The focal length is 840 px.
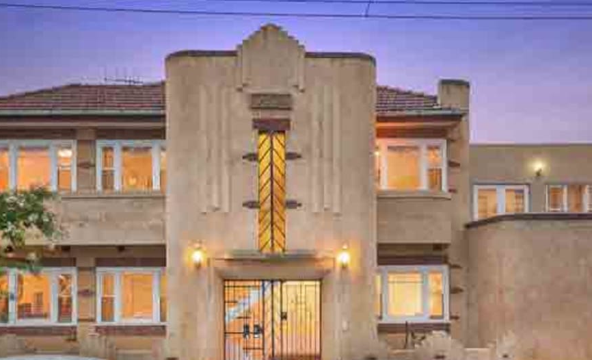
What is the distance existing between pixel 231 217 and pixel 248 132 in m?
1.96

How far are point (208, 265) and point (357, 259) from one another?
11.0ft

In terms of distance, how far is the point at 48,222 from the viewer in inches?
695

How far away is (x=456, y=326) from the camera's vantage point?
21.9 meters

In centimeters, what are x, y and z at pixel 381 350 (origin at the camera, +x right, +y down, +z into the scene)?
(186, 371, 1838)

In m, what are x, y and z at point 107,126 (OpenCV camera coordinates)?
(-4.88, -1.39, 21.66)

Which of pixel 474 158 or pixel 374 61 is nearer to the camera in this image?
pixel 374 61

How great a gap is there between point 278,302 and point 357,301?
1925mm

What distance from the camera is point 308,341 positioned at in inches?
770

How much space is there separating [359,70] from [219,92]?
3277mm

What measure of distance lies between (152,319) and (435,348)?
25.4ft

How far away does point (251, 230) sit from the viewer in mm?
18901

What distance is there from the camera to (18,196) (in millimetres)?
17376

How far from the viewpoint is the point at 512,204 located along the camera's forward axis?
84.1 ft

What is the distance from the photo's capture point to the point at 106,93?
23228 millimetres

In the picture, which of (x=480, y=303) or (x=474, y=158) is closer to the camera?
(x=480, y=303)

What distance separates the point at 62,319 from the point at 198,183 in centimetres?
616

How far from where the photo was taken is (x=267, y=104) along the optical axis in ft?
62.4

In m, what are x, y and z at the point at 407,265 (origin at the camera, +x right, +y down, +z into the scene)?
(2.94, 2.25, 22.20)

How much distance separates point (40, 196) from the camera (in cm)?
1761

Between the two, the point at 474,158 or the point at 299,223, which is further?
the point at 474,158
